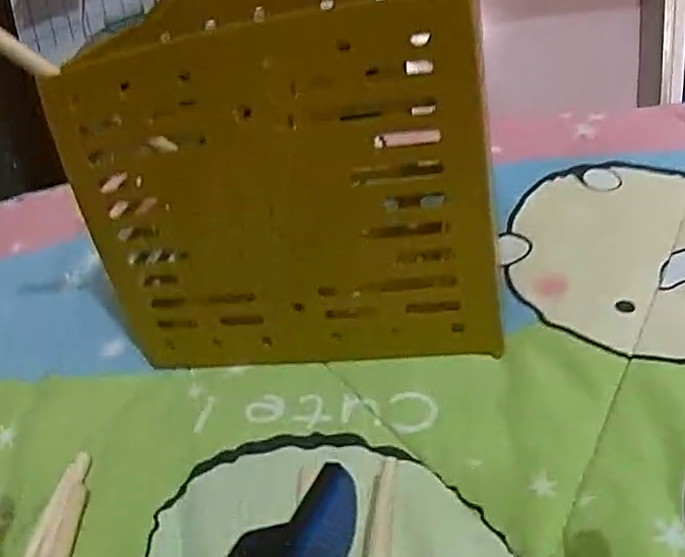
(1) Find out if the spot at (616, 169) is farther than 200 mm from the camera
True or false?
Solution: true
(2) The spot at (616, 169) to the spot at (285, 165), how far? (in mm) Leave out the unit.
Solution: 182
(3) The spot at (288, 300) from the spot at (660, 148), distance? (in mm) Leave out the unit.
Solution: 219
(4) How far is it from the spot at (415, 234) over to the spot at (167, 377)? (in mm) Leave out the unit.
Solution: 121
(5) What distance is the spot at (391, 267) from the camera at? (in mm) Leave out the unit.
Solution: 211
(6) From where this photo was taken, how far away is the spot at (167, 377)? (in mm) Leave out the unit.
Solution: 251
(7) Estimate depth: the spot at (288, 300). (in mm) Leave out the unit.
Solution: 227
